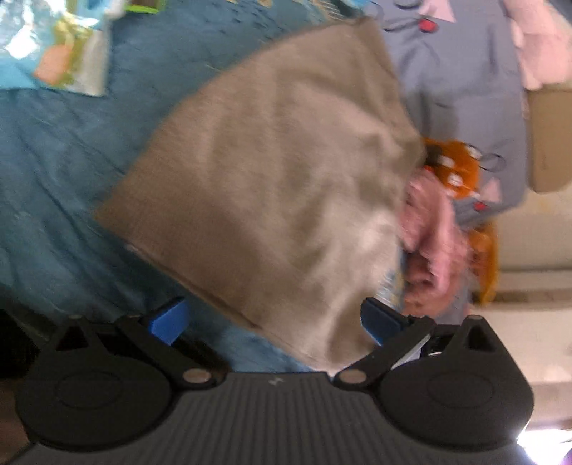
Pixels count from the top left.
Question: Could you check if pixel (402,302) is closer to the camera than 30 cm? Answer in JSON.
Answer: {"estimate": false}

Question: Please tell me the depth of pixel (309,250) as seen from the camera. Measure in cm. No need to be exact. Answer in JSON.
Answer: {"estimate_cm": 21}

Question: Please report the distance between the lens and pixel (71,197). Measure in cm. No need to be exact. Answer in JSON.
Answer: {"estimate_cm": 11}

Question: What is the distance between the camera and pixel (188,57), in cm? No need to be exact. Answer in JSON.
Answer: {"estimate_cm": 16}

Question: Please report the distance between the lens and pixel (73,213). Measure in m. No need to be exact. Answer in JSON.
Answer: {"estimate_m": 0.11}

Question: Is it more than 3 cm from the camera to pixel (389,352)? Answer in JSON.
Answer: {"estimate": true}

